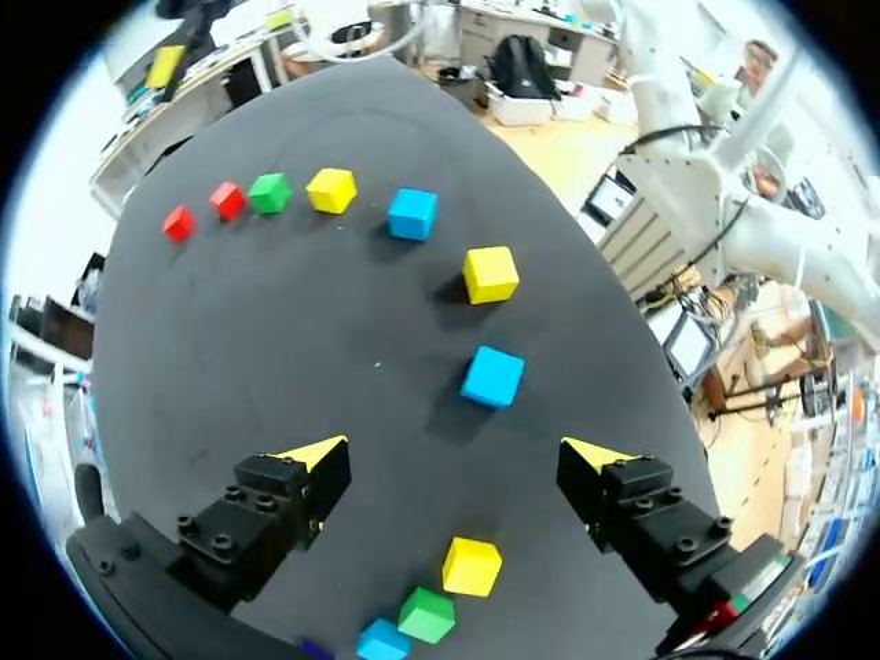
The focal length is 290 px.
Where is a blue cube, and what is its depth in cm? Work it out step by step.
Location: (494, 376)
Opposite edges: (483, 405), (502, 352)
Size in pixels = √((502 − 483)² + (405 − 352)²) = 56 px
Actual size ≈ 3.5 cm
Depth = focal length × actual size / size in pixels = 290 × 3.5 / 56 = 18.1 cm
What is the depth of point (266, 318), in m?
0.21
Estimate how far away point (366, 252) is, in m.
0.23
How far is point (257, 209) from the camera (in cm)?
24.1
